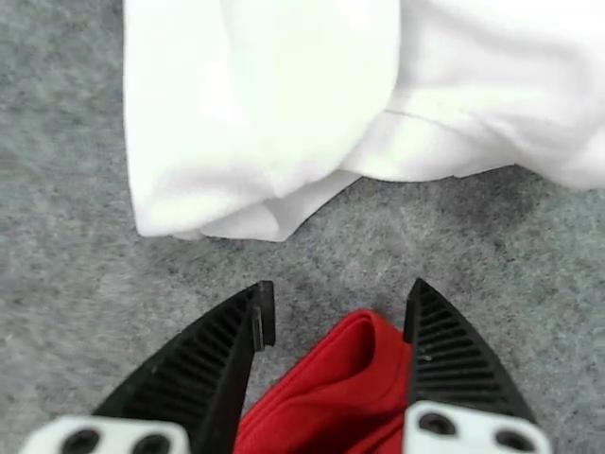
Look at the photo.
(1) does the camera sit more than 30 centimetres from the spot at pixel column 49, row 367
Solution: No
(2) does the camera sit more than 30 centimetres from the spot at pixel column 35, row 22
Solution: No
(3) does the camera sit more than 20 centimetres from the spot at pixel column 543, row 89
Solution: No
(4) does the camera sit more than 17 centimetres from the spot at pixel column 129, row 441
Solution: No
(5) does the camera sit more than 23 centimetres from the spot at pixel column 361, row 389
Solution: No
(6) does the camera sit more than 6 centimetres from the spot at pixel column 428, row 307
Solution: Yes
